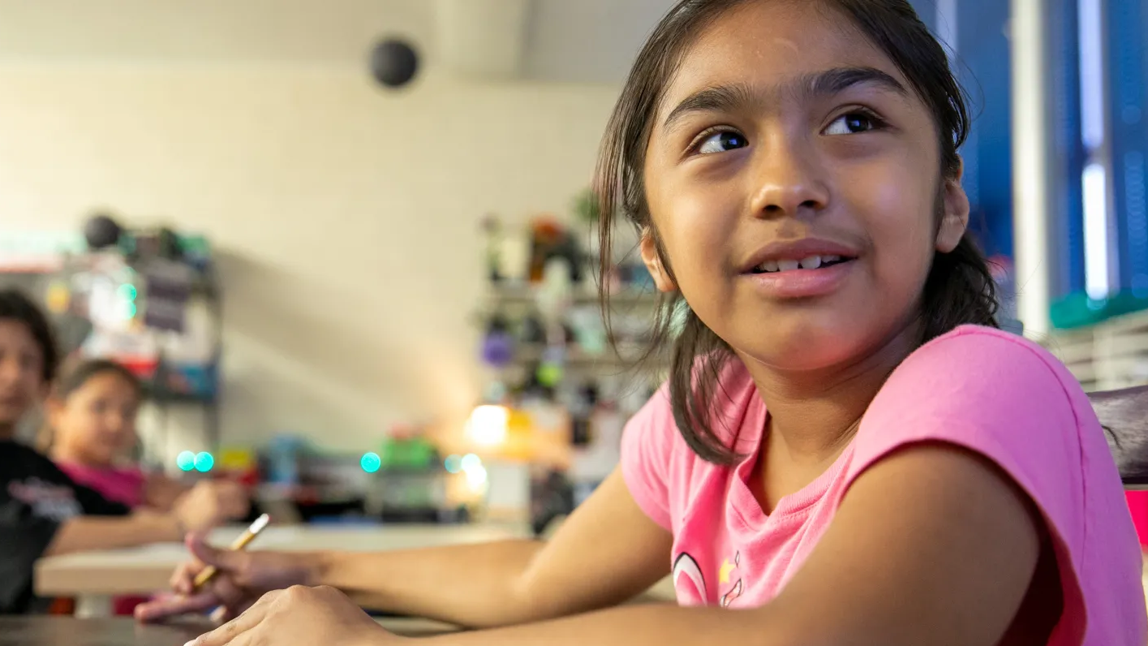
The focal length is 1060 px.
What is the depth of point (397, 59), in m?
3.98
